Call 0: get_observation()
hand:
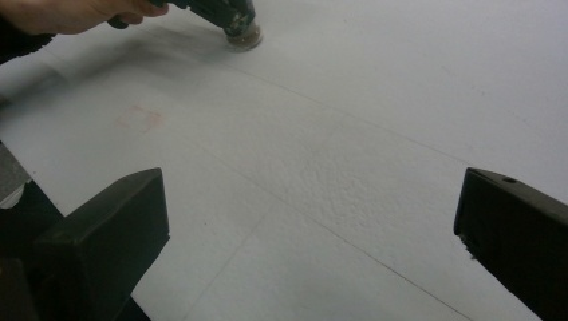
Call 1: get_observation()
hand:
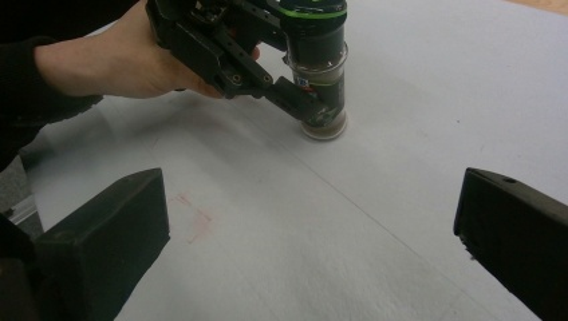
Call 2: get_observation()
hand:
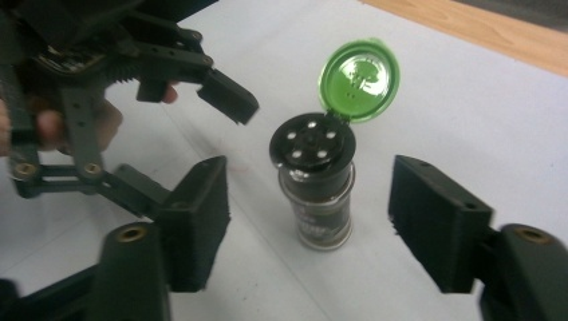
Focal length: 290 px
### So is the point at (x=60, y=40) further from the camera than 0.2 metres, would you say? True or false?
false

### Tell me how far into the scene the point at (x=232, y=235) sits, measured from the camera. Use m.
0.230

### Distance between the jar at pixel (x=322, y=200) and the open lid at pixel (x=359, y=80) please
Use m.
0.063

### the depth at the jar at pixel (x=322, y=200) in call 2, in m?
0.150

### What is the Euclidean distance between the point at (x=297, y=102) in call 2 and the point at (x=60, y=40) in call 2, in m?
0.211

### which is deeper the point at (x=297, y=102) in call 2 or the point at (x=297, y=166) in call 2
point at (x=297, y=102) in call 2

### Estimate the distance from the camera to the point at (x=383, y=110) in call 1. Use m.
0.260

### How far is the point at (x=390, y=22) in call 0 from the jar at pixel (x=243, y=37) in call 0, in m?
0.154

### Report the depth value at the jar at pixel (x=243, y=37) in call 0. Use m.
0.301

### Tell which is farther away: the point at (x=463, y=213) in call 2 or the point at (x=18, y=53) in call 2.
point at (x=18, y=53) in call 2

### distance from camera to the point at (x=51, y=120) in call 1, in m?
0.238

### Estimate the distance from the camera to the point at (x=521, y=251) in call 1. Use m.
0.071

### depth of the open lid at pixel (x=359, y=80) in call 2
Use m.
0.144

